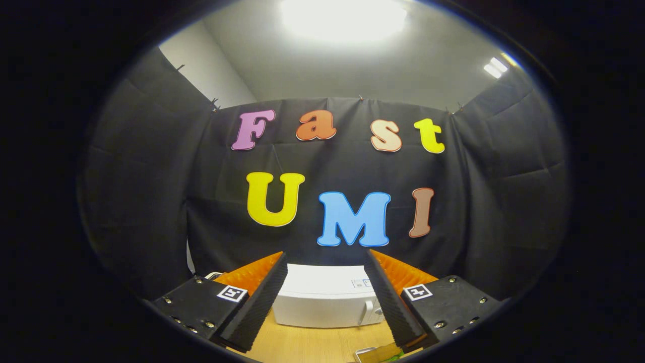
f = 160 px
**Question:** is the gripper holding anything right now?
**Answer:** No, the jaws are open and empty

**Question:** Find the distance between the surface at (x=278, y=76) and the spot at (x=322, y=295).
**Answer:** 2.713 m

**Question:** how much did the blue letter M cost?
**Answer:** Can't tell the price of the blue M from a photo.

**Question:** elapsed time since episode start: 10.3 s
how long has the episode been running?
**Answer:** It has been running for 10.3 s.

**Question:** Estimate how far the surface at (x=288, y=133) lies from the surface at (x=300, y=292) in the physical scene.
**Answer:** 0.885 m

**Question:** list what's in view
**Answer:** Two gripper fingers with square markers, a white box-shaped object with a handle on a yellowish surface, colorful letters on a black curtain, and a bright ceiling light.

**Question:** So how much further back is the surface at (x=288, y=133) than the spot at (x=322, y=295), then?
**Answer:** 0.461 m

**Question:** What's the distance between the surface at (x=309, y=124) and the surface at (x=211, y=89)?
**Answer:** 1.489 m

